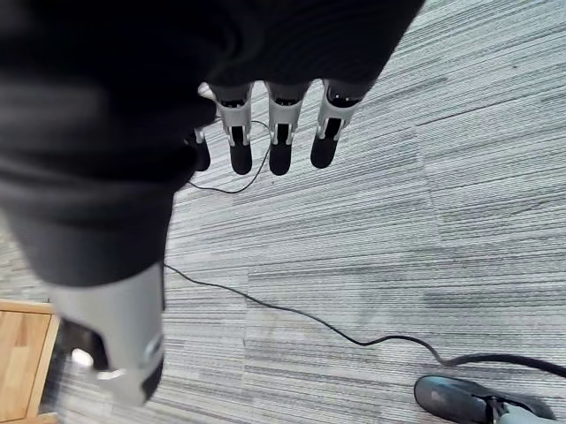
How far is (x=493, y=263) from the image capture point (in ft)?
1.576

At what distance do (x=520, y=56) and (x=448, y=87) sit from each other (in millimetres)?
139

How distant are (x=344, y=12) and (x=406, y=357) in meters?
0.560

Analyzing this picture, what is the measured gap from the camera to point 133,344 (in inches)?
2.77

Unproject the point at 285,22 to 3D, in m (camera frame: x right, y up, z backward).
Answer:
(0.002, 0.045, -0.061)

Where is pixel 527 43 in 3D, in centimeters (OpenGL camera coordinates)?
(51.9, 38.2, -56.4)

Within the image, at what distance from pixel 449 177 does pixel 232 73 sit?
0.597 metres

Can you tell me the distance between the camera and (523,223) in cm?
47.9

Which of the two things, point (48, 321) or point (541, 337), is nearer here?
point (541, 337)

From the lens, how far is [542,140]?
503mm

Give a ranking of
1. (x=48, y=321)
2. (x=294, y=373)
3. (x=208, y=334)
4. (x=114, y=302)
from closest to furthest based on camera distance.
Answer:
(x=114, y=302) → (x=294, y=373) → (x=208, y=334) → (x=48, y=321)

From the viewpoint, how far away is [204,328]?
73.0cm

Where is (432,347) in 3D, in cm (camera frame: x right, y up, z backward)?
(27.0, -20.9, -48.3)

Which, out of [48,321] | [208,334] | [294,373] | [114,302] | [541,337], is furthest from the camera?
[48,321]

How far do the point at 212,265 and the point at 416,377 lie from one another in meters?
0.541

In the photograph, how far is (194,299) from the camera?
2.541ft

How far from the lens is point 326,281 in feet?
1.992

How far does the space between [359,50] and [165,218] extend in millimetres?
67

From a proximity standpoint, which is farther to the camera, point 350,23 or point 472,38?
point 472,38

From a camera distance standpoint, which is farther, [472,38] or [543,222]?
[472,38]

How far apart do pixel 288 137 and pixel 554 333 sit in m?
0.531

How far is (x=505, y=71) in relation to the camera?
0.568m

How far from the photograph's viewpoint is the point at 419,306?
1.675 ft
